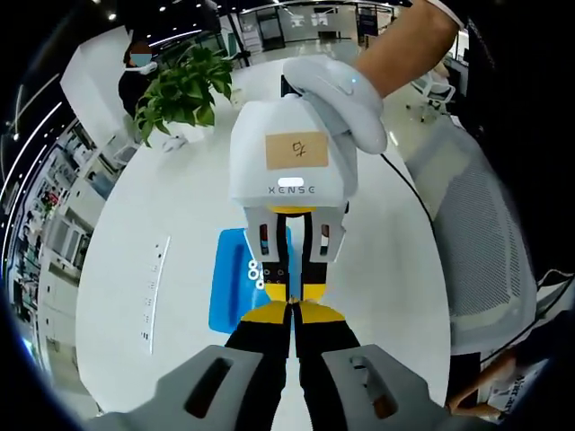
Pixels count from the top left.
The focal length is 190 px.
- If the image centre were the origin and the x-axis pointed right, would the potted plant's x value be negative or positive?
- negative
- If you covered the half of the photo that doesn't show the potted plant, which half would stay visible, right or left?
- left
